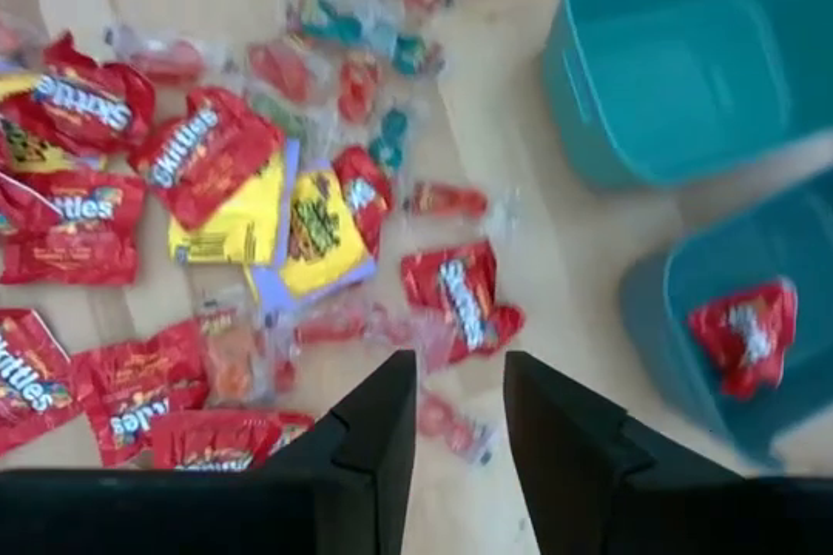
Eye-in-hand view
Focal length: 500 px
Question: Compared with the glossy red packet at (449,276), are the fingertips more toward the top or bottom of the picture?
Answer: Bottom.

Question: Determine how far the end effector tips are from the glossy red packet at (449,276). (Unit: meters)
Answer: 0.218m.

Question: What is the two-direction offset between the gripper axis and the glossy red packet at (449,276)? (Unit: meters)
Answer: Right 0.012m; down 0.056m.

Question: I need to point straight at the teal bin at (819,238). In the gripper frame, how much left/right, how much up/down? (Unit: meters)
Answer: Right 0.287m; down 0.042m.

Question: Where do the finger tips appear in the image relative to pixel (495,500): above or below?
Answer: Above.

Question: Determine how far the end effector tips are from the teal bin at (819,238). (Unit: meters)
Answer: 0.387m.

